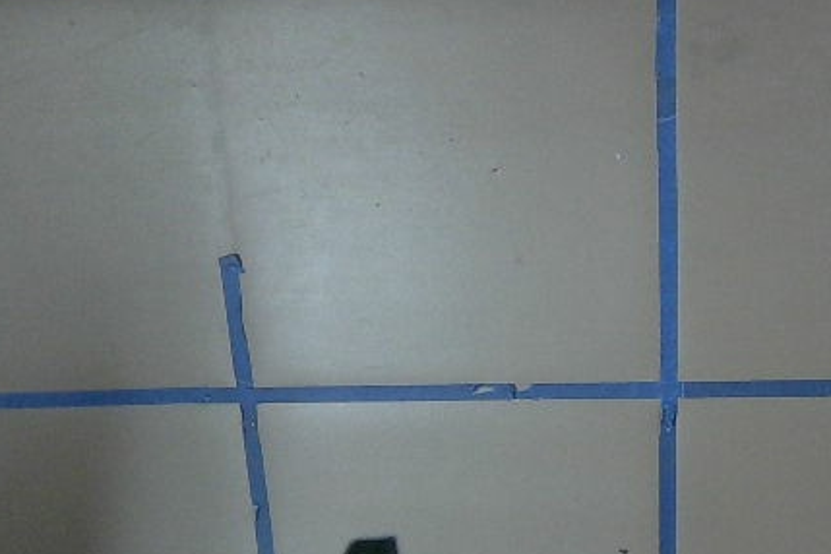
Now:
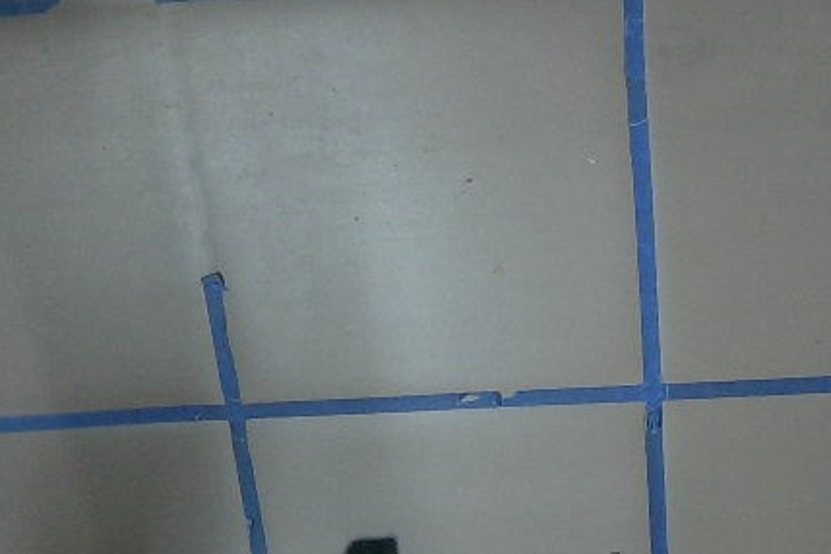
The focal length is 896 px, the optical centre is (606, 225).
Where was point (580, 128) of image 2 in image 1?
[607, 122]
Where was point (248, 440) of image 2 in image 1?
[259, 425]
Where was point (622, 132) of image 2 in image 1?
[649, 128]
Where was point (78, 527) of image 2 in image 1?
[81, 507]
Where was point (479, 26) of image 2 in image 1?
[511, 16]
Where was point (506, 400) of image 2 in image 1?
[521, 392]
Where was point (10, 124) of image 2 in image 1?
[32, 97]
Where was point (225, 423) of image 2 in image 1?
[236, 406]
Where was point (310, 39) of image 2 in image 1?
[340, 23]
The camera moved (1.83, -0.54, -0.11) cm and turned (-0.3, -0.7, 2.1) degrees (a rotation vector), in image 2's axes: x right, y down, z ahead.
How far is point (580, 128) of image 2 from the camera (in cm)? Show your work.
In image 1: (607, 122)
Lens distortion: small
With the camera's turn undone = (607, 122) rotated by (0.3, 0.7, -2.1) degrees = (614, 117)
Parallax in x = 614 - 580 = 34 px
Pixels from centre = 614 - 606 = 8 px
Depth = (focal length * move right - pixels from centre * move ahead) / parallax = (896 * 1.83 - 8 * (-0.11)) / 34 = (1639.68 - (-0.88)) / 34 = 1640.56 / 34 = 48.3 cm
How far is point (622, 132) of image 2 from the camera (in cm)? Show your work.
In image 1: (649, 128)
Lens distortion: small
With the camera's turn undone = (649, 128) rotated by (0.3, 0.7, -2.1) degrees = (656, 121)
Parallax in x = 656 - 622 = 34 px
Pixels from centre = 656 - 606 = 50 px
Depth = (focal length * move right - pixels from centre * move ahead) / parallax = (896 * 1.83 - 50 * (-0.11)) / 34 = (1639.68 - (-5.5)) / 34 = 1645.18 / 34 = 48.4 cm
